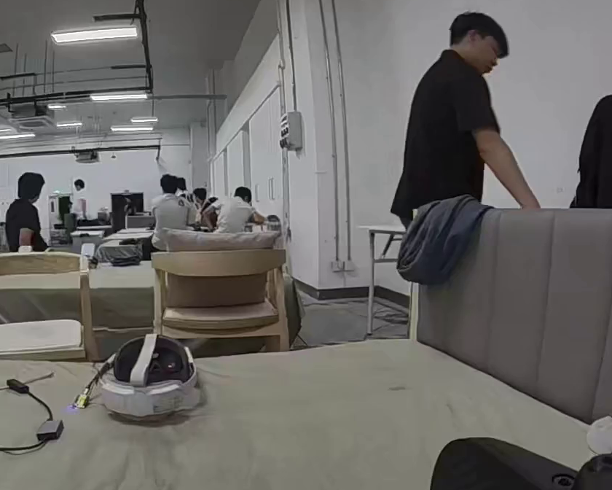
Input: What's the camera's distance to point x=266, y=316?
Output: From the lens, point x=266, y=316 is about 5.5 ft away.
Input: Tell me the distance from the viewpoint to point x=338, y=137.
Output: Point x=338, y=137 appears at a camera distance of 12.8 ft.
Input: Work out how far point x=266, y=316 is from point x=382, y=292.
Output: The actual distance between point x=266, y=316 and point x=382, y=292 is close to 8.3 ft.
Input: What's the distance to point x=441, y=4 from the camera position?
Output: The camera is separated from point x=441, y=4 by 9.0 ft.
